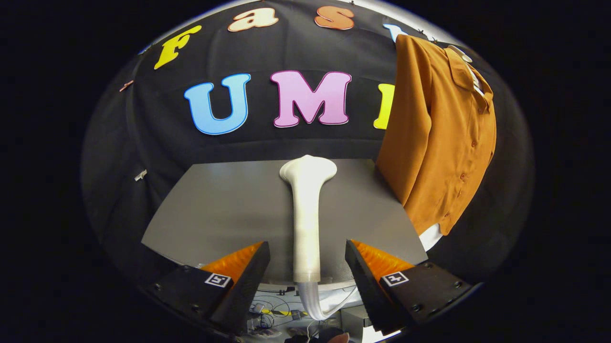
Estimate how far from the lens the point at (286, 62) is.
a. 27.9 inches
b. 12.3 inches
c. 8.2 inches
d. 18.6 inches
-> d.
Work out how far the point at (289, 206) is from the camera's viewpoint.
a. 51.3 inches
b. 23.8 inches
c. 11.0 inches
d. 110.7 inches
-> c.
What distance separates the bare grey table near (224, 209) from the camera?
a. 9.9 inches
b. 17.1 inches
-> a.
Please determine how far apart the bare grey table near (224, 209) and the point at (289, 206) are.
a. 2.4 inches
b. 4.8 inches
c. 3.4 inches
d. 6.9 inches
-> b.
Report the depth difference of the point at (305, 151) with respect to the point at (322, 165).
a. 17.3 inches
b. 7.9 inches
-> a.
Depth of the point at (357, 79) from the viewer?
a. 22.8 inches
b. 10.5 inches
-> a.
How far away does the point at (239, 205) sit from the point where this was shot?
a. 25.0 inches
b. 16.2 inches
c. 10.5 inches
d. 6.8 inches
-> c.
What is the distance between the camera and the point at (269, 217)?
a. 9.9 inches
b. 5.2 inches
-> a.
